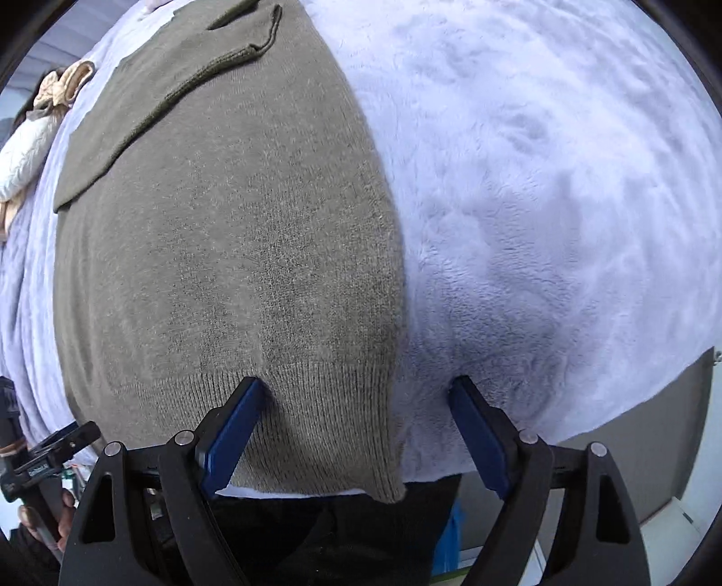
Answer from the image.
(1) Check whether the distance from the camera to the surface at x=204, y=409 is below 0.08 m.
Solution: no
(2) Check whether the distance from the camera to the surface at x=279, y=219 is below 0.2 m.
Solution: yes
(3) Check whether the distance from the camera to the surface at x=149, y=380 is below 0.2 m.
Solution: yes
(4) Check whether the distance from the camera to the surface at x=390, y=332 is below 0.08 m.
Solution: no
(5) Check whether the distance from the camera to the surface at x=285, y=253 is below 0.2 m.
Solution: yes
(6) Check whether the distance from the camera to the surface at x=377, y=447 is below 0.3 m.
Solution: yes
